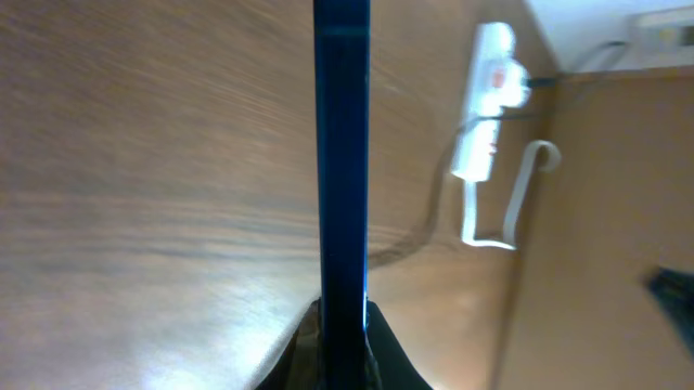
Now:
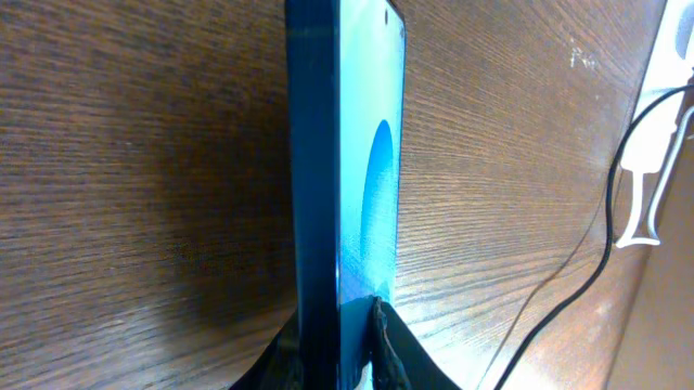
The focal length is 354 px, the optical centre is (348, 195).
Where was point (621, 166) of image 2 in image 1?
[452, 173]
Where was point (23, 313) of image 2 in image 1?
out of view
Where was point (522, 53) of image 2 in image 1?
hidden
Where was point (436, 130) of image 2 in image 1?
[243, 112]
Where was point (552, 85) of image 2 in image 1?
hidden
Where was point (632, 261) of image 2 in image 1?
[498, 266]
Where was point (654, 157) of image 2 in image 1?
[477, 169]
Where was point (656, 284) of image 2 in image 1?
[528, 290]
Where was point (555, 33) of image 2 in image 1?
hidden
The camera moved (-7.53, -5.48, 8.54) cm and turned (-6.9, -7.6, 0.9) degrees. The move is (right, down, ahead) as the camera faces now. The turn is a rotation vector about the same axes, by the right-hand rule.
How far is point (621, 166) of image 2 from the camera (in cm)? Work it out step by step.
Match in image 1: (452, 173)
Lens distortion: small
Corrected for the turn = (452, 173) rotated by (6.9, 7.6, -0.9) degrees = (507, 125)
Disparity in x = 507 - 621 = -114 px
Pixels from centre = 507 - 348 = 159 px
Depth = (focal length · move right - pixels from centre · move ahead) / disparity = (354 · (-7.53) - 159 · 8.54) / (-114) = (-2665.62 - 1357.86) / (-114) = -4023.48 / (-114) = 35.3 cm
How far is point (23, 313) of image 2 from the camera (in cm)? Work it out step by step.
Match in image 1: out of view, so can't triangulate
Depth by eye ≈ 7.0 cm
